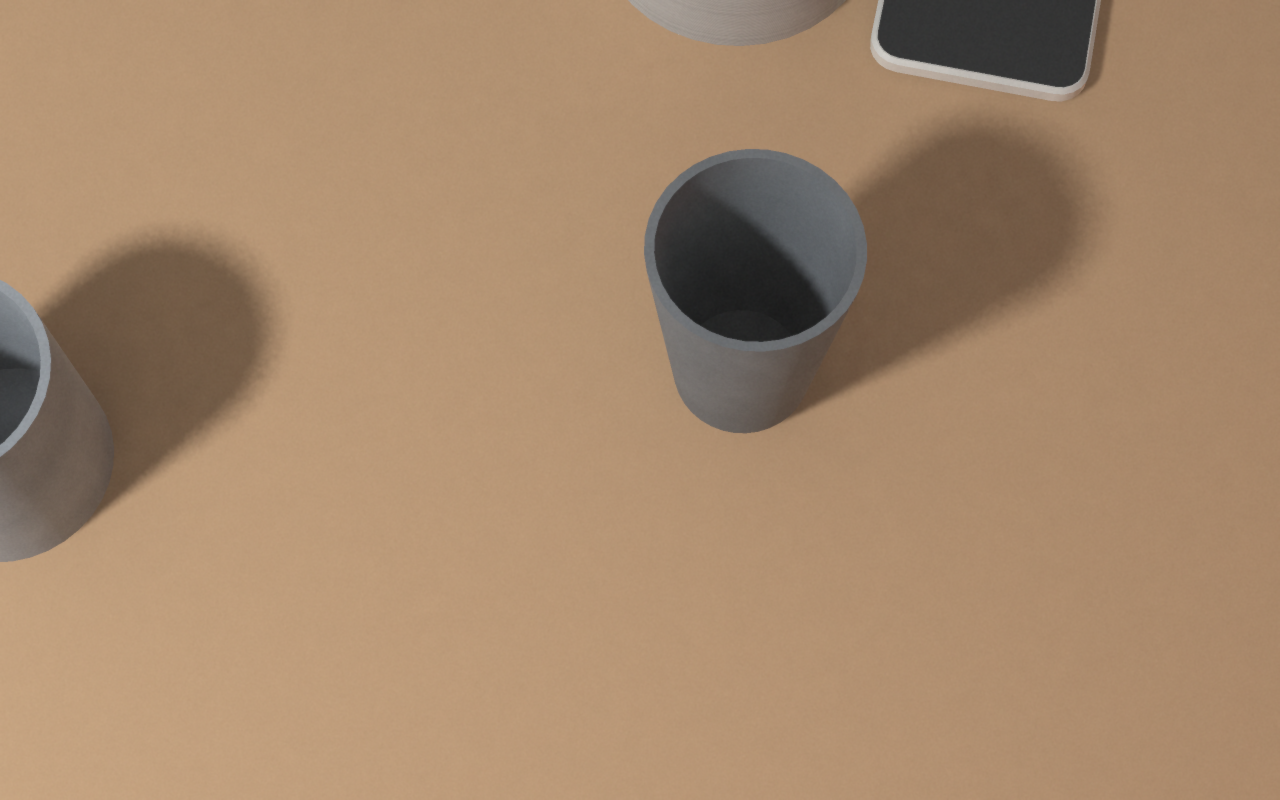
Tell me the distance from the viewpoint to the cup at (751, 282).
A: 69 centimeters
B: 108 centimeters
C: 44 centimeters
A
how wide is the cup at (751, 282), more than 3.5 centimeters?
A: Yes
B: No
A
